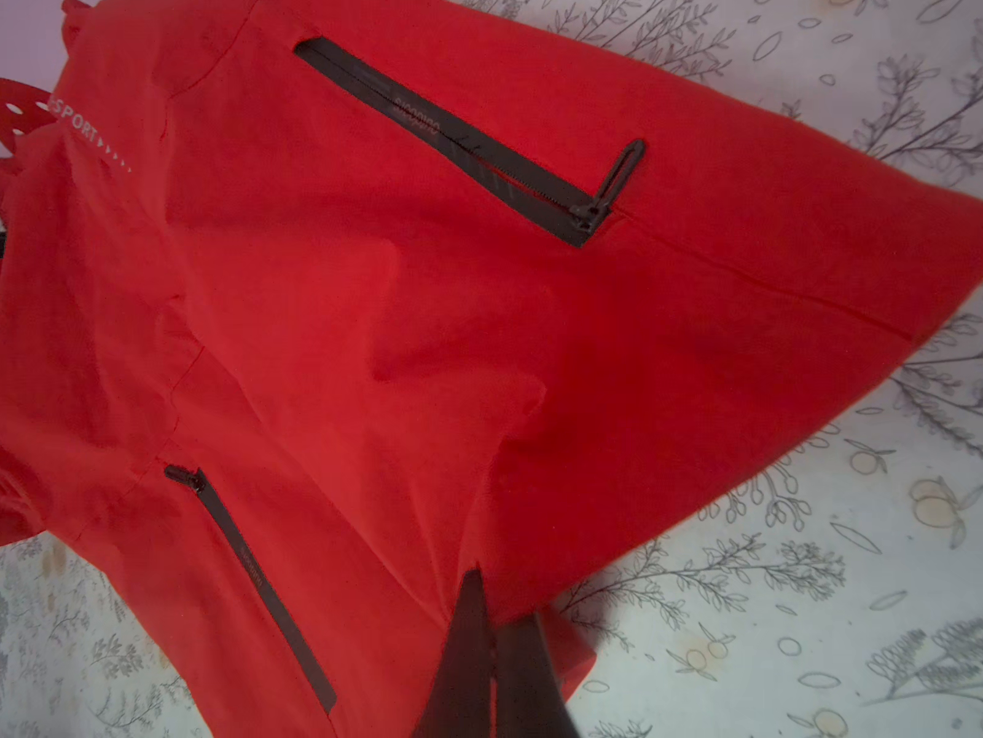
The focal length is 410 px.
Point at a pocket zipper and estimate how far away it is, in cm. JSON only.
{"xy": [193, 480], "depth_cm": 26.5}
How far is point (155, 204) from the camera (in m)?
0.220
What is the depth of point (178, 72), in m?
0.212
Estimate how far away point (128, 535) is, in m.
0.286
